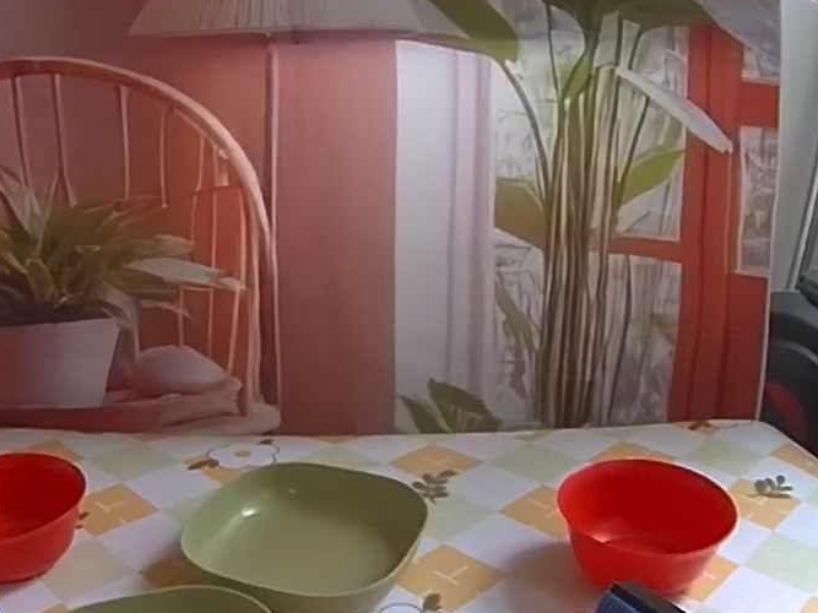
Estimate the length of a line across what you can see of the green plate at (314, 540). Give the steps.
Real span ≈ 14.9 cm
Opposite edges: (190, 516), (409, 560)
Span in the image = √((409 - 190)² + (560 - 516)²) = 223 px
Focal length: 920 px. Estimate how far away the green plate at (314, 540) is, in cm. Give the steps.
Depth = focal length × real span / span in the image = 920 × 14.9 / 223 = 61.5 cm
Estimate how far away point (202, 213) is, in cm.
80.2
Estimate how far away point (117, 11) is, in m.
0.708
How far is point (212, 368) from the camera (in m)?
0.877
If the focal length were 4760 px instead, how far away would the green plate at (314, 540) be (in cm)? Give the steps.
Depth = focal length × real span / span in the image = 4760 × 14.9 / 223 = 318.0 cm
